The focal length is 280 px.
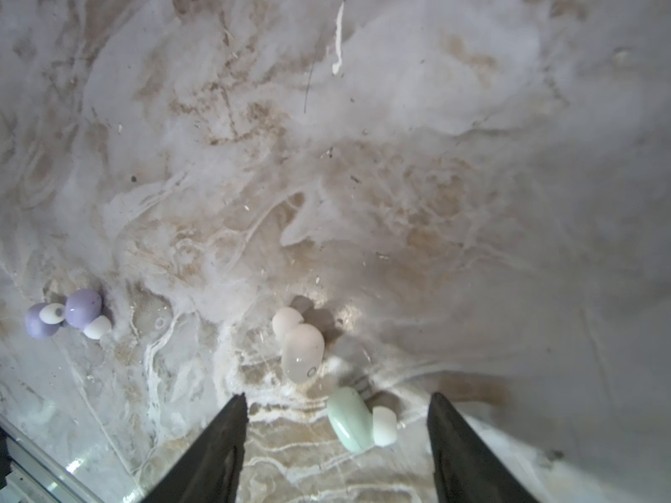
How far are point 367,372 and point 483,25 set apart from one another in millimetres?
111

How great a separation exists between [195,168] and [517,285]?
0.128m

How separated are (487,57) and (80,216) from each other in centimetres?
20.3

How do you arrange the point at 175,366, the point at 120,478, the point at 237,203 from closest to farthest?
the point at 237,203, the point at 175,366, the point at 120,478

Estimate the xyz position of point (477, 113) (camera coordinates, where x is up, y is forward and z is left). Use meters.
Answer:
(0.037, 0.080, -0.041)

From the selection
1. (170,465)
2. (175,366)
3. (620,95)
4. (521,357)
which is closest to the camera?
(620,95)

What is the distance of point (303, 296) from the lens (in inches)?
4.51

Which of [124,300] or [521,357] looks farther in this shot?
[124,300]

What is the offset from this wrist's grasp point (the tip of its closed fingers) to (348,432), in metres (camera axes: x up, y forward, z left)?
(-0.014, 0.011, -0.005)

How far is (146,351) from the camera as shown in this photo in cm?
16.1

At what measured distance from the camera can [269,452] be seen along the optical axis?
0.141 meters

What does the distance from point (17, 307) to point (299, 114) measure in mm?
258

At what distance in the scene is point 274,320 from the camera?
111 mm

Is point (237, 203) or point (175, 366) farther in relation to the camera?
point (175, 366)

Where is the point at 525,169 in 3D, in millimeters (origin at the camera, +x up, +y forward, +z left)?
(22, 78, -53)

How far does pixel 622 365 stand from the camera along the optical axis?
3.14 inches

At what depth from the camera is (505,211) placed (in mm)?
83

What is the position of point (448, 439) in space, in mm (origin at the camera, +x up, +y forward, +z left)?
(-48, 76, -31)

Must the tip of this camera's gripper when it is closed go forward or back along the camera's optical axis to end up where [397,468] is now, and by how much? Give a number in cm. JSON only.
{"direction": "forward", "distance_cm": 2.1}

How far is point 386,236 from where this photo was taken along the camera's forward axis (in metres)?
0.097

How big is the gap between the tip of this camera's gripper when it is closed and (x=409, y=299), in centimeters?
4.3

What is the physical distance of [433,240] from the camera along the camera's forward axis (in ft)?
0.301

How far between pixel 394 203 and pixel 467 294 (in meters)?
0.037

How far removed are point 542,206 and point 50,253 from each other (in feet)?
0.836

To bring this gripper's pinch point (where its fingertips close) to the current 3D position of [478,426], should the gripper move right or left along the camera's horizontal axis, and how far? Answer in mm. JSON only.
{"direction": "right", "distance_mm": 51}

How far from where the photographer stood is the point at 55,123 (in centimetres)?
14.8
